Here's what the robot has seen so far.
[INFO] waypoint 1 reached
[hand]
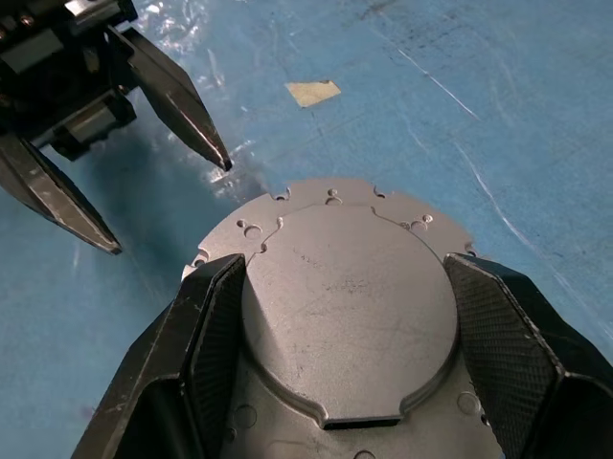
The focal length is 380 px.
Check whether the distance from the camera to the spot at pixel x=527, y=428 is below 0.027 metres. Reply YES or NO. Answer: NO
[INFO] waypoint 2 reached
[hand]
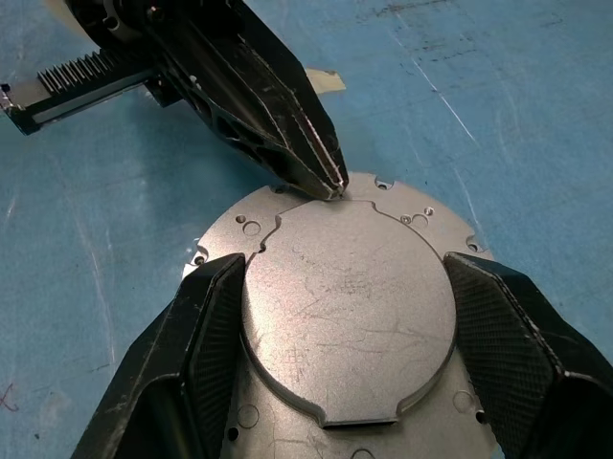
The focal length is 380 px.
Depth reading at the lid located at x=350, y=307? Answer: about 0.093 metres
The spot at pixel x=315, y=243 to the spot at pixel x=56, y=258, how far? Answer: about 0.113 metres
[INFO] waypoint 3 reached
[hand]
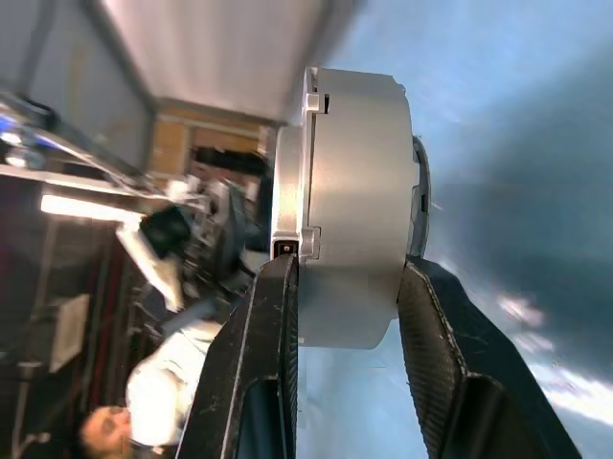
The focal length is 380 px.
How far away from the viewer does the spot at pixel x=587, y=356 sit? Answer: about 0.112 metres
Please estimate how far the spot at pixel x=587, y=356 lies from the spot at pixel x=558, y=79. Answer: about 0.099 metres
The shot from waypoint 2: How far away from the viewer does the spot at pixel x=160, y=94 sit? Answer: about 0.141 metres
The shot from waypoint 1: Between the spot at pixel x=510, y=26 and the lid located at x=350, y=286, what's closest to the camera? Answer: the lid located at x=350, y=286
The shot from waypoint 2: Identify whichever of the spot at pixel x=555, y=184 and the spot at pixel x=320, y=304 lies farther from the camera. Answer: the spot at pixel x=555, y=184
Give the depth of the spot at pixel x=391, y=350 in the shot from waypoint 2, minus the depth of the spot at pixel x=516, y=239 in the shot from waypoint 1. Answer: -0.069 metres
